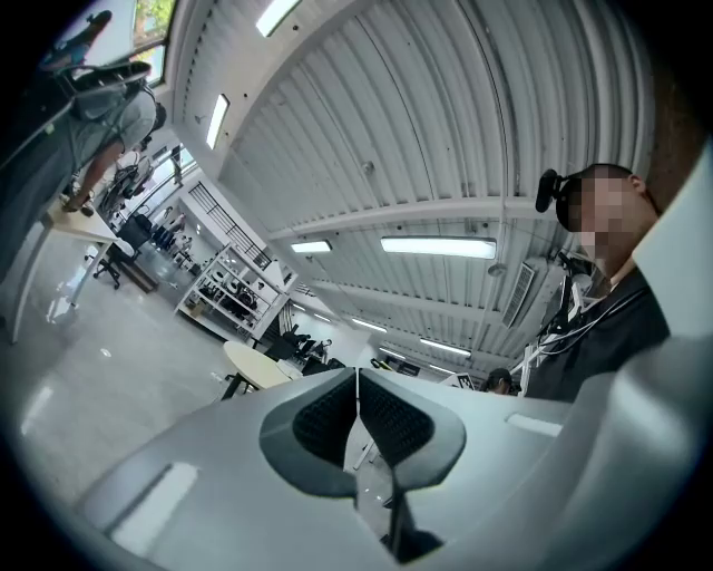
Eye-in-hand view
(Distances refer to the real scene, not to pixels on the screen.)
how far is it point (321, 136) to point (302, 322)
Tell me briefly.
Straight-line distance, point (321, 136) to point (302, 322): 7.30 m.
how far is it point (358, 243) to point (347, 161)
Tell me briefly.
Straight-line distance, point (358, 243) to point (347, 161): 1.37 m.
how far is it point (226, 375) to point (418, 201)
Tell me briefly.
Straight-line distance, point (226, 375) to point (418, 201): 3.74 m.
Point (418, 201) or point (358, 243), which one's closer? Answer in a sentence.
Out of point (358, 243) and point (418, 201), closest to the camera is point (418, 201).
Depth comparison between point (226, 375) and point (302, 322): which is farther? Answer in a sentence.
Of point (226, 375) and point (302, 322), the more distant from the viewpoint is point (302, 322).
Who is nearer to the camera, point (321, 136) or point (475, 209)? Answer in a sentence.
Between point (321, 136) and point (475, 209), the one closer to the camera is point (475, 209).
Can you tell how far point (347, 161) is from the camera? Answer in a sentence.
The distance between the lens and point (347, 161) is 1.65 m.
